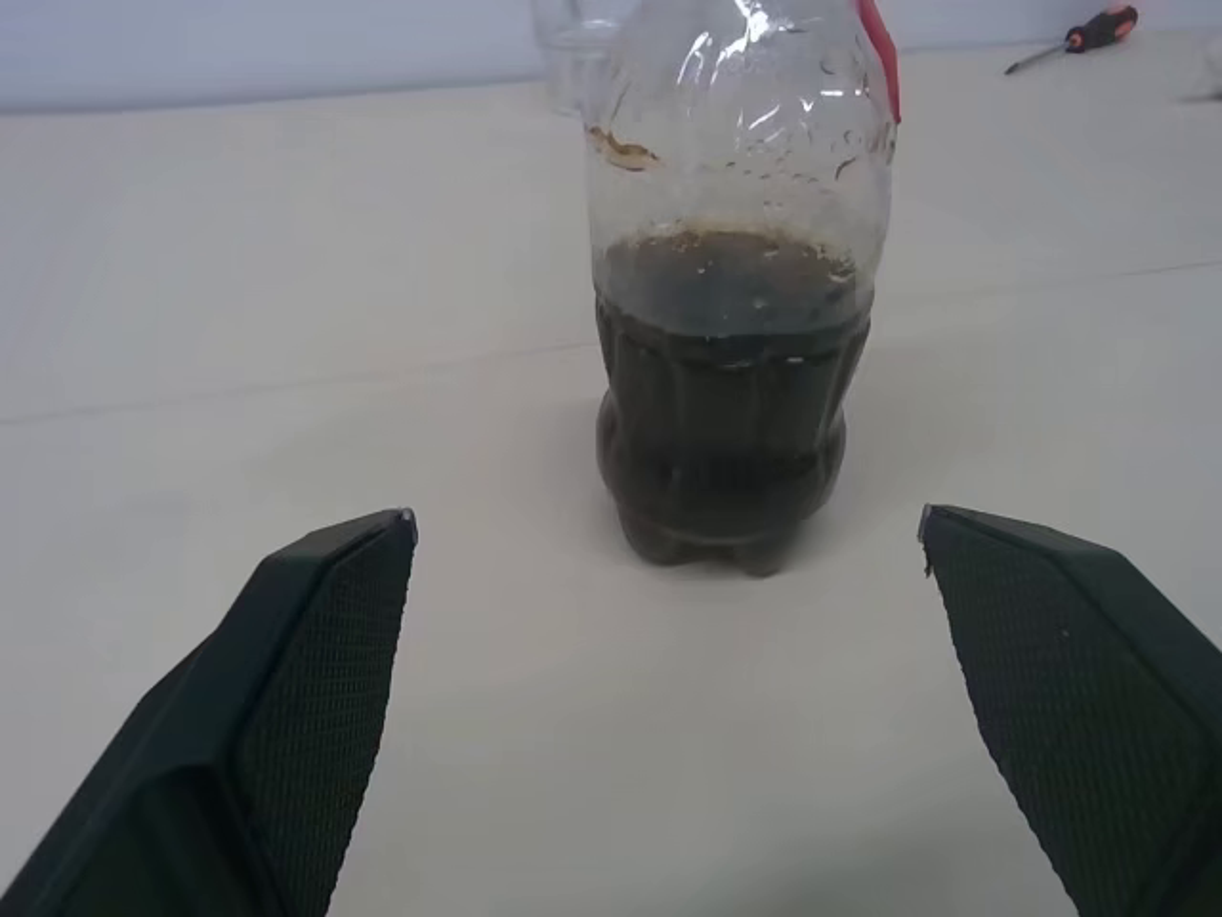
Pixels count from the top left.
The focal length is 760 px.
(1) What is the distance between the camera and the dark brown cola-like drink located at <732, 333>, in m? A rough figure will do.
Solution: ~0.16 meters
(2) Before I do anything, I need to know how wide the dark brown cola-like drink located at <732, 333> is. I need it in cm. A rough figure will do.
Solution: ~6 centimeters
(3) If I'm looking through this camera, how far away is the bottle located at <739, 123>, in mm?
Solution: ~148 millimeters
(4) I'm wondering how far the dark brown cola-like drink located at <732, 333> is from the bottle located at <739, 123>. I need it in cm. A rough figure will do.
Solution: ~4 centimeters
